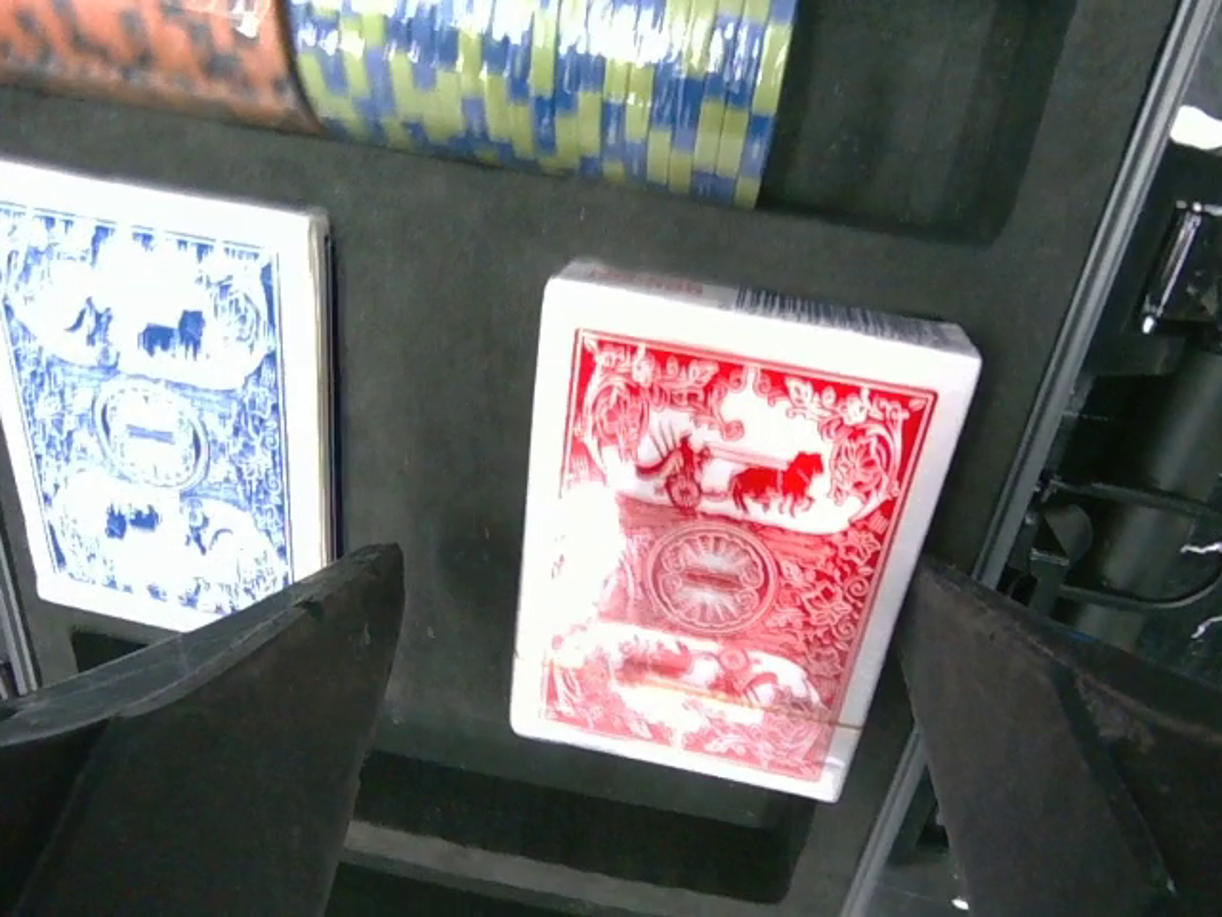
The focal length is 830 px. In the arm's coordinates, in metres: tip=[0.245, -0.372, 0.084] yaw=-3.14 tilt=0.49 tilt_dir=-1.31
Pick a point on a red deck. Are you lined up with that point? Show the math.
Red deck: at (743, 518)
Where the gripper would land: (644, 564)
Gap right in the image ≈ 0.017 m
Gap up in the image ≈ 0.014 m
Image right, in the arm's axes = (cos(yaw), sin(yaw)) = (cos(-3.14), sin(-3.14)) = (-1.000, -0.002)
Image up, in the arm's axes = (-sin(yaw), cos(yaw)) = (0.002, -1.000)
Move = gap right × image right + gap up × image up = 0.017 × (-1.000, -0.002) + 0.014 × (0.002, -1.000) = (-0.017, -0.014) m
New position = tip + move = (0.245, -0.372) + (-0.017, -0.014) = (0.228, -0.386) m
Length of the move = √((-0.017)² + (-0.014)²) = 0.022 m
Lined up (within 0.02 m)? 0.022 ≥ 0.02, so no
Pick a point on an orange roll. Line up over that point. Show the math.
Orange roll: at (92, 46)
Where the gripper would land: (644, 564)
Gap right in the image ≈ -0.080 m
Gap up in the image ≈ 0.084 m
Image right, in the arm's axes = (cos(yaw), sin(yaw)) = (cos(-3.14), sin(-3.14)) = (-1.000, -0.002)
Image up, in the arm's axes = (-sin(yaw), cos(yaw)) = (0.002, -1.000)
Move = gap right × image right + gap up × image up = -0.080 × (-1.000, -0.002) + 0.084 × (0.002, -1.000) = (0.080, -0.084) m
New position = tip + move = (0.245, -0.372) + (0.080, -0.084) = (0.325, -0.456) m
Length of the move = √(0.080² + (-0.084)²) = 0.116 m
Lined up to begin with (within 0.02 m)? 0.116 ≥ 0.02, so no
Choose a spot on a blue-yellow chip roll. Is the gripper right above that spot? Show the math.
Blue-yellow chip roll: at (552, 86)
Where the gripper would land: (644, 564)
Gap right in the image ≈ -0.011 m
Gap up in the image ≈ 0.078 m
Image right, in the arm's axes = (cos(yaw), sin(yaw)) = (cos(-3.14), sin(-3.14)) = (-1.000, -0.002)
Image up, in the arm's axes = (-sin(yaw), cos(yaw)) = (0.002, -1.000)
Move = gap right × image right + gap up × image up = -0.011 × (-1.000, -0.002) + 0.078 × (0.002, -1.000) = (0.011, -0.078) m
New position = tip + move = (0.245, -0.372) + (0.011, -0.078) = (0.256, -0.450) m
Length of the move = √(0.011² + (-0.078)²) = 0.079 m
Lined up (within 0.02 m)? 0.079 ≥ 0.02, so no
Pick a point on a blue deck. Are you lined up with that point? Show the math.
Blue deck: at (151, 430)
Where the gripper would land: (644, 564)
Gap right in the image ≈ -0.093 m
Gap up in the image ≈ 0.020 m
Image right, in the arm's axes = (cos(yaw), sin(yaw)) = (cos(-3.14), sin(-3.14)) = (-1.000, -0.002)
Image up, in the arm's axes = (-sin(yaw), cos(yaw)) = (0.002, -1.000)
Move = gap right × image right + gap up × image up = -0.093 × (-1.000, -0.002) + 0.020 × (0.002, -1.000) = (0.093, -0.020) m
New position = tip + move = (0.245, -0.372) + (0.093, -0.020) = (0.338, -0.392) m
Length of the move = √(0.093² + (-0.020)²) = 0.095 m
Lined up (within 0.02 m)? 0.095 ≥ 0.02, so no
